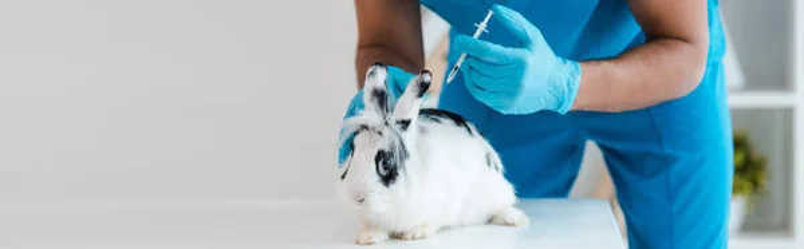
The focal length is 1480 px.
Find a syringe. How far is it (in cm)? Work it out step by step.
Position in the image: (464, 55)
Endpoints: (446, 82), (491, 11)
Span in the image = sqrt((491 - 446)^2 + (82 - 11)^2) = 84 px
Real span ≈ 10.5 cm
Depth = focal length * real span / span in the image = 1480 * 10.5 / 84 = 185.0 cm
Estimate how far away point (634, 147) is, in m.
2.164
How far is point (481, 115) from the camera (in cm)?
218.1
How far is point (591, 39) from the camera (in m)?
2.102
